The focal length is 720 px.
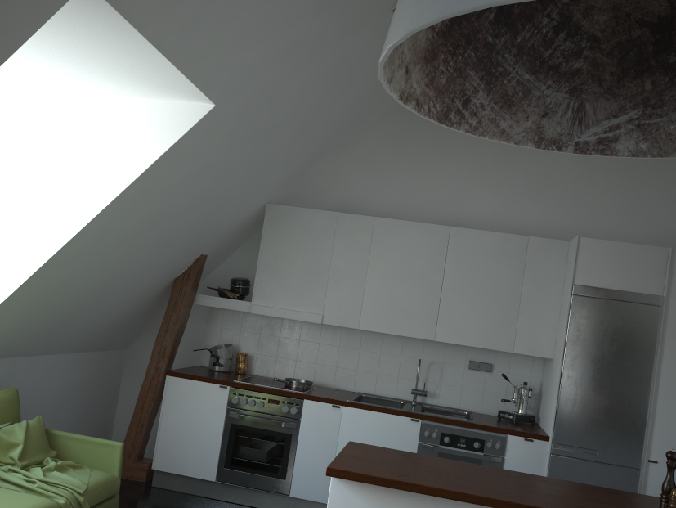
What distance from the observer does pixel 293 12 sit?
3745 millimetres

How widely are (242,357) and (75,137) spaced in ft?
8.80

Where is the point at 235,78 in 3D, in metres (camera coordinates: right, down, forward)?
(-0.54, -0.93, 3.87)

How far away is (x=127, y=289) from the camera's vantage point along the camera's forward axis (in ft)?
17.4

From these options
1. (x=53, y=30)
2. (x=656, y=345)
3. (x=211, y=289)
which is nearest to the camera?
(x=53, y=30)

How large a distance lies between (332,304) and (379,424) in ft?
3.36

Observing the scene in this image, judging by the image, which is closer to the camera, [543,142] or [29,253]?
[543,142]

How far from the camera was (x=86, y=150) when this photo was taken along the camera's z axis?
4.04 metres

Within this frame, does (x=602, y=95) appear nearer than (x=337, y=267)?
Yes

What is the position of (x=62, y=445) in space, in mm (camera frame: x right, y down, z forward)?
(-1670, 1159, 4336)

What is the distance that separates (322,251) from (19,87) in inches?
101

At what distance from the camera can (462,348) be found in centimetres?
605

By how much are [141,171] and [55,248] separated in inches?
25.6

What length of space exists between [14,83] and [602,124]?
3.65 meters

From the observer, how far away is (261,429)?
5481 millimetres

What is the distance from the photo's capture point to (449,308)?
564 centimetres

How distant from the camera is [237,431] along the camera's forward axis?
551 centimetres

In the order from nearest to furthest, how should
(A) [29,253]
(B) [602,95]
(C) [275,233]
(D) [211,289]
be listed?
(B) [602,95], (A) [29,253], (C) [275,233], (D) [211,289]

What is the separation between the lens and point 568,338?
17.0 ft

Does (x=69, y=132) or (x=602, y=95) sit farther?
(x=69, y=132)

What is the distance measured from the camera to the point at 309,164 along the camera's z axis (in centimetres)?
591

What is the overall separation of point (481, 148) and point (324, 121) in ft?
5.11

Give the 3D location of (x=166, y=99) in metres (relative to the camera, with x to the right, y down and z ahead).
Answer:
(-0.94, -0.85, 3.98)
